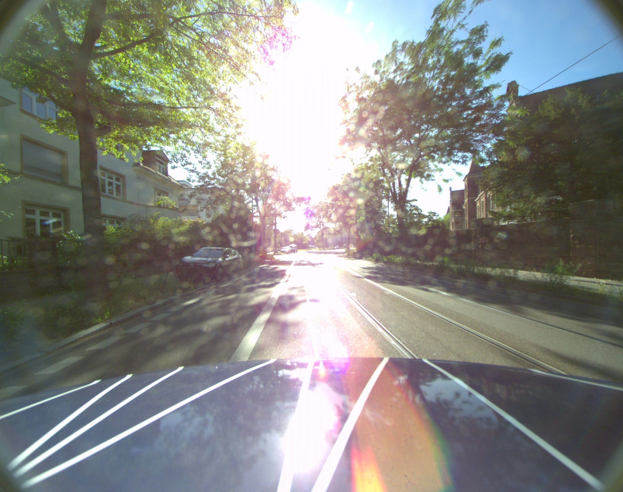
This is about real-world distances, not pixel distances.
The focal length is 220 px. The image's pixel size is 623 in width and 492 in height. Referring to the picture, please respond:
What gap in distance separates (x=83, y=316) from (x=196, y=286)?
3970 mm

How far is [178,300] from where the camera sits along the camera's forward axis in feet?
23.2

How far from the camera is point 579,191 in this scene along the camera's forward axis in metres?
13.1

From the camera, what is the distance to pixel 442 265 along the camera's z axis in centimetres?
1104

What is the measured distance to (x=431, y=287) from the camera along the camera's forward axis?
8.51 meters

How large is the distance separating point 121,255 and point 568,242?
61.6ft

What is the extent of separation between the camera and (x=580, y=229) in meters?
8.06

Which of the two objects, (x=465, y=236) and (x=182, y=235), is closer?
(x=465, y=236)

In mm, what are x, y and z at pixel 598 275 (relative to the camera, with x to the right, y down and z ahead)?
(10072, 947, 7700)

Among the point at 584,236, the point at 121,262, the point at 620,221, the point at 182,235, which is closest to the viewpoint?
the point at 620,221

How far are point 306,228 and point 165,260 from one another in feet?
201

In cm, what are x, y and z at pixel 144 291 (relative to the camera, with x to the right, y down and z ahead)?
(-522, 132, 680)

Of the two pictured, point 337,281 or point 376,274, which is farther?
point 376,274

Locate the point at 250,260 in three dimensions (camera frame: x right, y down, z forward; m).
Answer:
(-4.99, 0.95, 17.65)

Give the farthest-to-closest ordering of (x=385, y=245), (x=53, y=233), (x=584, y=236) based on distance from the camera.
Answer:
1. (x=385, y=245)
2. (x=53, y=233)
3. (x=584, y=236)

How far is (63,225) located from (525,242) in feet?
79.1

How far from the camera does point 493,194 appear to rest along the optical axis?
50.8 feet

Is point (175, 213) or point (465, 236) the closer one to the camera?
point (465, 236)

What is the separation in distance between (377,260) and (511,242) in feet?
33.9

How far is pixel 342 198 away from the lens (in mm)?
30646

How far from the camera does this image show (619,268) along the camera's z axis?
717 centimetres

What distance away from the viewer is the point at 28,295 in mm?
6569

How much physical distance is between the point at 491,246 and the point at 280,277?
1176 centimetres
